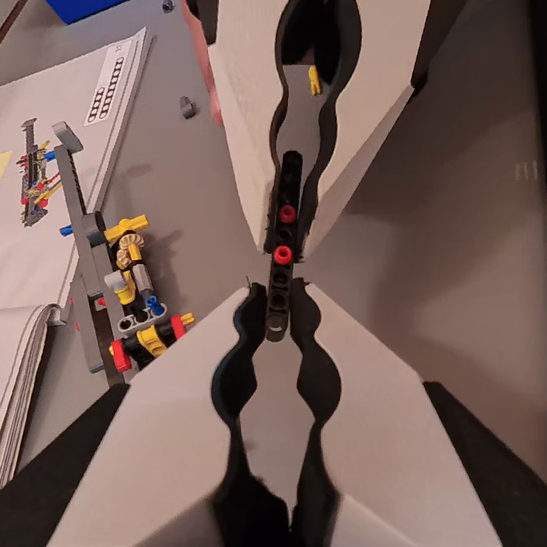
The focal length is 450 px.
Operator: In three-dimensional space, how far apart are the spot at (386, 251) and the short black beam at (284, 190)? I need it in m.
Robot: 0.069 m
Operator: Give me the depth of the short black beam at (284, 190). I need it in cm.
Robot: 16.4 cm
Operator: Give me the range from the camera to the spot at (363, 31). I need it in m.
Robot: 0.148 m
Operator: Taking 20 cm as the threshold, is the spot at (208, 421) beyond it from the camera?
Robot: Nope
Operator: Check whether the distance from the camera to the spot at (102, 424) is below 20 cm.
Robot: Yep
